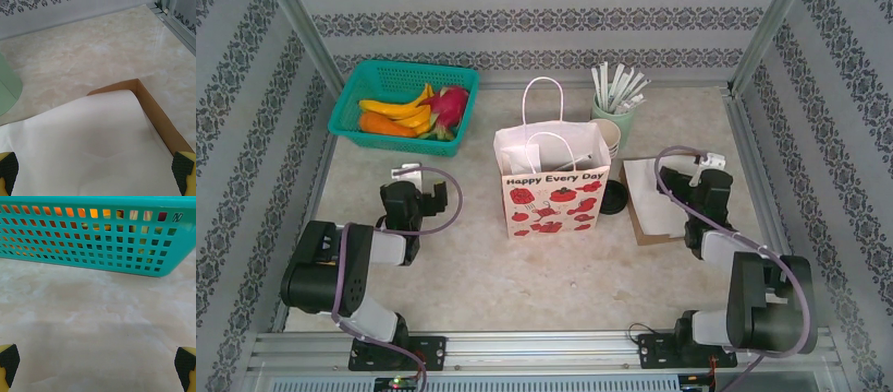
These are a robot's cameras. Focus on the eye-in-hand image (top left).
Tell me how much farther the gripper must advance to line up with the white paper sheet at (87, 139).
About 6.7 centimetres along the axis.

